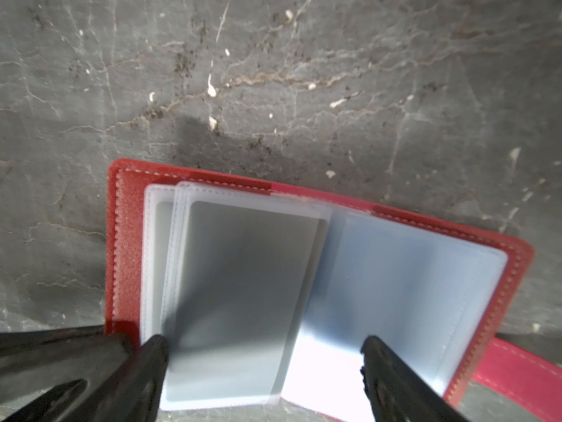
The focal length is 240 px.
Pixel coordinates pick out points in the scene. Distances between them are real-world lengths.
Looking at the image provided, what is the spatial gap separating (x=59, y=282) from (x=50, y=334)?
0.066 m

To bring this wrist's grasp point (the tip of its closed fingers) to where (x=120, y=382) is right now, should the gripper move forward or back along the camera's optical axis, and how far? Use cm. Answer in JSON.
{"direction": "back", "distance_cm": 2.9}

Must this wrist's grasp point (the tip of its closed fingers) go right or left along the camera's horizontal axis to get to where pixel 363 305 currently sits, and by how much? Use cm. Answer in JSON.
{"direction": "right", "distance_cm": 3.9}

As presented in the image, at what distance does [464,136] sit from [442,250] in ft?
0.134

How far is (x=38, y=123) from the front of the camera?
0.367ft

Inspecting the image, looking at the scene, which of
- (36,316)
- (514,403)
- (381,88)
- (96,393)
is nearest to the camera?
(96,393)

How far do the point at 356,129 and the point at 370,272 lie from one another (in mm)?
53

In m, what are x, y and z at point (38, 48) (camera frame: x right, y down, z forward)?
(-0.114, -0.072, 0.104)

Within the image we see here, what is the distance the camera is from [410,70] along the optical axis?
0.090 metres

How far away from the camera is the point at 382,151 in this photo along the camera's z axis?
3.81 inches

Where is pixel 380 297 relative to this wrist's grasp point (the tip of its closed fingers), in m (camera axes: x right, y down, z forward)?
(0.045, -0.019, 0.001)

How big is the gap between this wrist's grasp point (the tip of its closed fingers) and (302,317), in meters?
0.018

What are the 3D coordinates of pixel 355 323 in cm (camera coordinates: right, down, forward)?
(3.0, 4.3, 9.8)

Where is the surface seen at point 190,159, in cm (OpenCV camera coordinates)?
(-4.2, -2.2, 10.7)

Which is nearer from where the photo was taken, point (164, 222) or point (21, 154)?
point (164, 222)

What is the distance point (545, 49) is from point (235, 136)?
0.111 meters

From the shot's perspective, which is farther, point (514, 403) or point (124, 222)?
point (514, 403)

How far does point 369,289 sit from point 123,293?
0.316ft

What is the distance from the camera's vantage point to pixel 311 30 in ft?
0.296

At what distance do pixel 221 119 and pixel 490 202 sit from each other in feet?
0.370

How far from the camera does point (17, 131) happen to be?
114 millimetres

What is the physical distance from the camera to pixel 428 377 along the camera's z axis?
0.099 metres

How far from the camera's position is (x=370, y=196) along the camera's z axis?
101mm

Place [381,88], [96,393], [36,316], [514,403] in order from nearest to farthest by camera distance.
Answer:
1. [96,393]
2. [381,88]
3. [514,403]
4. [36,316]

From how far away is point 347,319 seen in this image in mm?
98

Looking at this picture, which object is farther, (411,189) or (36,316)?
(36,316)

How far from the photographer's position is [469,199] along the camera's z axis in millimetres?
97
